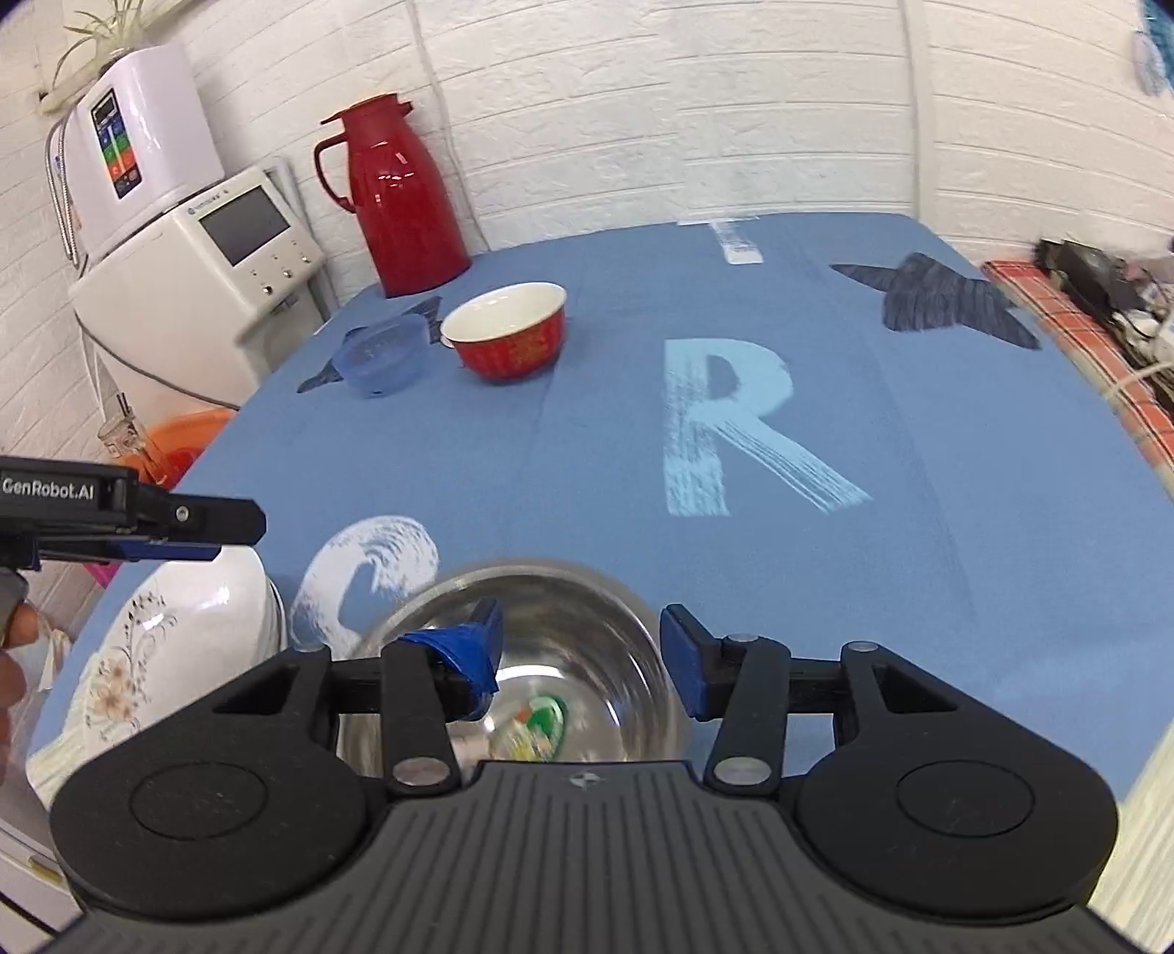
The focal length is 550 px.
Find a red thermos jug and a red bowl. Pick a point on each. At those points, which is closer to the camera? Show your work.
Red thermos jug: pixel (401, 207), depth ≈ 65.2 cm
Red bowl: pixel (515, 343), depth ≈ 40.9 cm
Compare the depths: 40.9 < 65.2
Closer: red bowl
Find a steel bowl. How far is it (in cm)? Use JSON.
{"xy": [580, 641], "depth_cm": 22.0}
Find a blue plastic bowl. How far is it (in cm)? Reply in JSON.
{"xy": [381, 359], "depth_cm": 46.5}
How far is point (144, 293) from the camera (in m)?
0.61
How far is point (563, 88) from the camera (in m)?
0.61
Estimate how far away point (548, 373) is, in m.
0.45
